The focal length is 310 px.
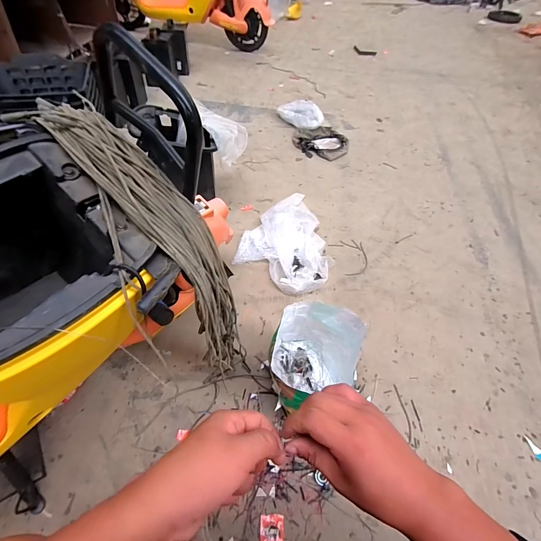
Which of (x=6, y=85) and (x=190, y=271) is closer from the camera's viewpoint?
(x=190, y=271)

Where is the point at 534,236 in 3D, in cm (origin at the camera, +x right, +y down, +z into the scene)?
(114.2, -15.0, 138.7)

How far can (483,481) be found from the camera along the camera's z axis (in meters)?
0.768

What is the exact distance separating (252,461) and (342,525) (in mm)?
627

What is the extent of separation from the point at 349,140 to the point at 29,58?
58.07 inches

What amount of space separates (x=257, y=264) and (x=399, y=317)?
515 millimetres

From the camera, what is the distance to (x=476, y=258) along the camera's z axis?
124.4 centimetres

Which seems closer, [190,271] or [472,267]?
[190,271]

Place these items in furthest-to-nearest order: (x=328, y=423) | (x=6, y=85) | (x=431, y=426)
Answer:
(x=6, y=85)
(x=431, y=426)
(x=328, y=423)

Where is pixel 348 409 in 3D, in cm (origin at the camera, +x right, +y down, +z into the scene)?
(6.9, 12.4, 28.0)

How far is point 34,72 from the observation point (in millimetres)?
1047

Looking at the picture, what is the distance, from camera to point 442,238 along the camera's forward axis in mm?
1330

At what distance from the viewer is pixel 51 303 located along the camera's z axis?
36.5cm

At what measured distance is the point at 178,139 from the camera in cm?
113.4

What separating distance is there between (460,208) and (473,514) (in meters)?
1.521

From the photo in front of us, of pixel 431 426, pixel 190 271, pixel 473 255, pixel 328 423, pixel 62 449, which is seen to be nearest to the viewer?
pixel 328 423

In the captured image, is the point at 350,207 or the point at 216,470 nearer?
the point at 216,470

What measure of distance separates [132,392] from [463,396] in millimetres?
920

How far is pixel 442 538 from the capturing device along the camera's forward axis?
24.1cm

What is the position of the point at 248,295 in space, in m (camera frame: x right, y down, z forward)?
(-0.077, 0.084, 1.057)

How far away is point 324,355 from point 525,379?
0.615 meters

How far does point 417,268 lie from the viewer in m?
1.187

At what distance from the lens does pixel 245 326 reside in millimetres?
985
